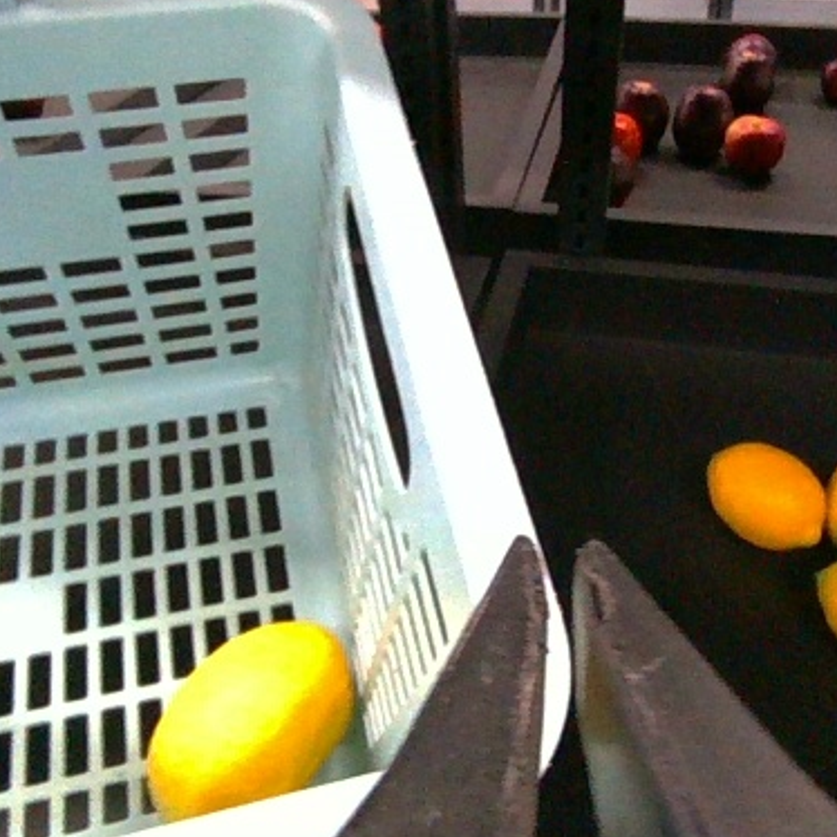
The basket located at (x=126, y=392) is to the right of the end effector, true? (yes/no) No.
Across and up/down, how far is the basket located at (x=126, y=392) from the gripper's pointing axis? 7.0 inches to the left, then 6.0 inches down.
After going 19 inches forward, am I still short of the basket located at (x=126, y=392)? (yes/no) No.
